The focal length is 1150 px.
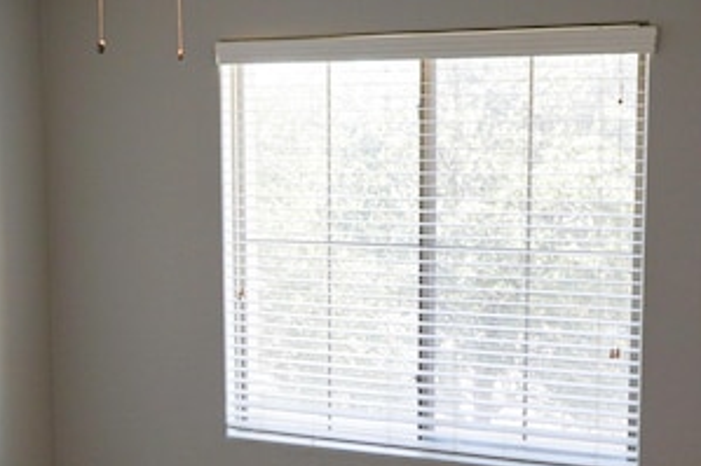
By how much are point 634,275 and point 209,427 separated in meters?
1.64

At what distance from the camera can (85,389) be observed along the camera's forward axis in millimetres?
4440

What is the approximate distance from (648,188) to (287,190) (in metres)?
1.24

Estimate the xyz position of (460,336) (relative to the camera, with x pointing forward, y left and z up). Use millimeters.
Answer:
(3966, -373, -354)

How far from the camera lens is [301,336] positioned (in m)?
4.19

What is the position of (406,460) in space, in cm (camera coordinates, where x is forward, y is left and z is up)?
(403, -19, -80)

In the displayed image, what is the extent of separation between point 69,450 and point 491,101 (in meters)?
2.14

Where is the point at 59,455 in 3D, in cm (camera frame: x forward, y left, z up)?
(451, 116, -89)

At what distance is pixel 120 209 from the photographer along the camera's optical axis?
4.33 meters

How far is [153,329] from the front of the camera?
14.2 feet

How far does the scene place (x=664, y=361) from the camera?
12.1ft

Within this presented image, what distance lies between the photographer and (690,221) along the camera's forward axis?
364 cm

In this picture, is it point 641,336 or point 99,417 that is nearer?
point 641,336

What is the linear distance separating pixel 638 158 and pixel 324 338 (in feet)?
4.11

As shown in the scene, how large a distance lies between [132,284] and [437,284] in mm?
1182

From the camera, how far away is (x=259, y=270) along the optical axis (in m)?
4.23

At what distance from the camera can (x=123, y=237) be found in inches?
171

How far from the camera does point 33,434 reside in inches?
173

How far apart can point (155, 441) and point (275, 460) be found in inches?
19.6
